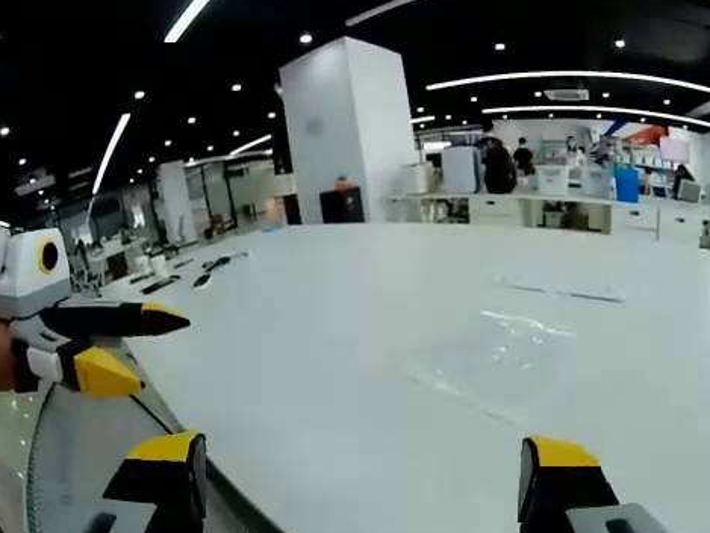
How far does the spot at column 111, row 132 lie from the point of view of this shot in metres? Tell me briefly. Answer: The depth is 3.59 metres.
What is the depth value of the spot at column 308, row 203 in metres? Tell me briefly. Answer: About 3.55 metres.
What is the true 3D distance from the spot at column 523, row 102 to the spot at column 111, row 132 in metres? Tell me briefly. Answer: Straight line: 7.65 metres.
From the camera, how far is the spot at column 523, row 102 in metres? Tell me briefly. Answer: 5.43 metres.
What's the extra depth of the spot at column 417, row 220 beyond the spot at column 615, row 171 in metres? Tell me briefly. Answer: Looks like 1.77 metres.
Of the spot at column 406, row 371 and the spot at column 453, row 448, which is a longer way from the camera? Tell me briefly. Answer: Probably the spot at column 406, row 371.
